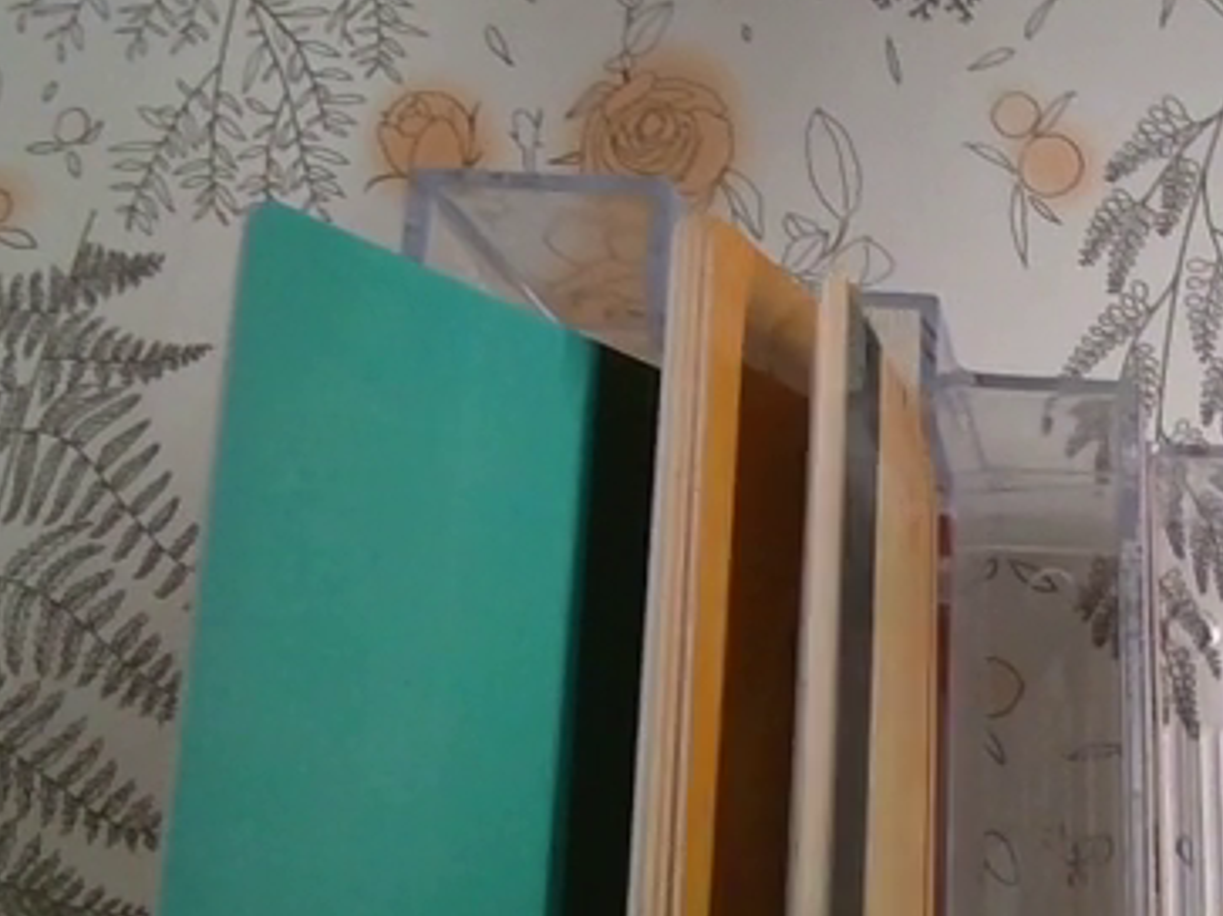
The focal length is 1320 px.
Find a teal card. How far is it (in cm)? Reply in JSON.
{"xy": [365, 863], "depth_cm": 9.8}
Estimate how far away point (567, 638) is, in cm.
11.4
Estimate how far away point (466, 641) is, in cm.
10.7
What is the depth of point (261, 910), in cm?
9.2
